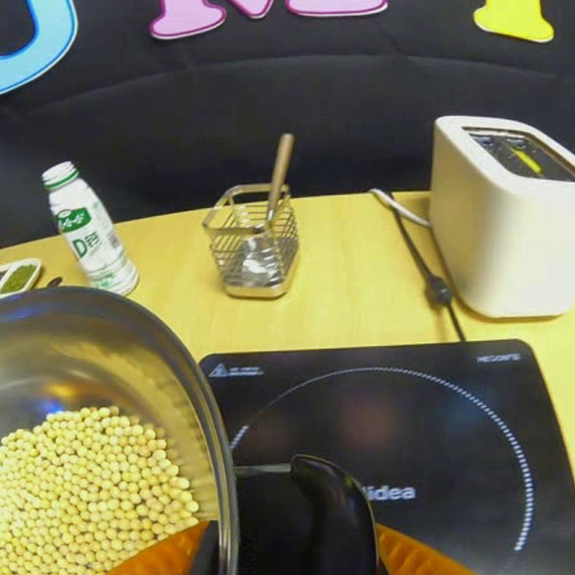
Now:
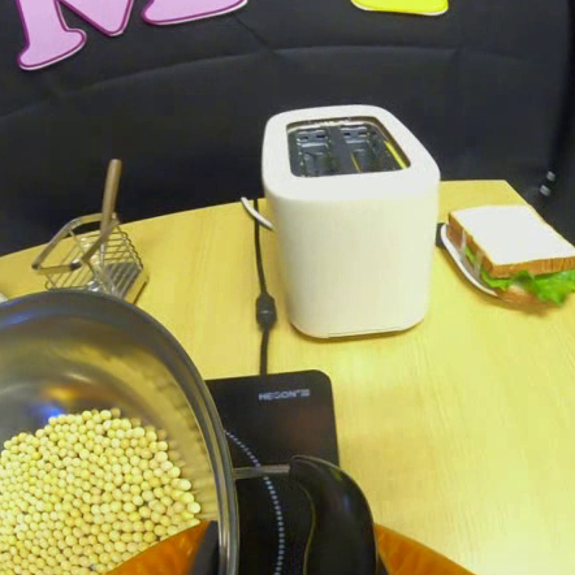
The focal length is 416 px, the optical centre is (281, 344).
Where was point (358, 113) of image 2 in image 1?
[512, 127]
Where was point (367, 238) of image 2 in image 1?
[558, 233]
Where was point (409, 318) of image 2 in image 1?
[562, 306]
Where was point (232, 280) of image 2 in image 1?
[386, 263]
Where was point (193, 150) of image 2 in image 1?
[318, 139]
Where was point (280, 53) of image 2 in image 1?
[410, 60]
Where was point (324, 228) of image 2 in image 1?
[531, 220]
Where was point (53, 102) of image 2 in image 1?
[180, 74]
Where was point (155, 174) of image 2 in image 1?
hidden
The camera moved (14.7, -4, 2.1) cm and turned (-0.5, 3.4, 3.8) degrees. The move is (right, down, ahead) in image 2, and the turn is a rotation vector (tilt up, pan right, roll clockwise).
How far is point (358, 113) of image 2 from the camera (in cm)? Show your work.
In image 1: (512, 127)
Lens distortion: too large to triangulate
Depth by eye ≈ 34.2 cm
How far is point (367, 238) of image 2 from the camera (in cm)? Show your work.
In image 1: (558, 233)
Lens distortion: too large to triangulate
Depth by eye ≈ 27.0 cm
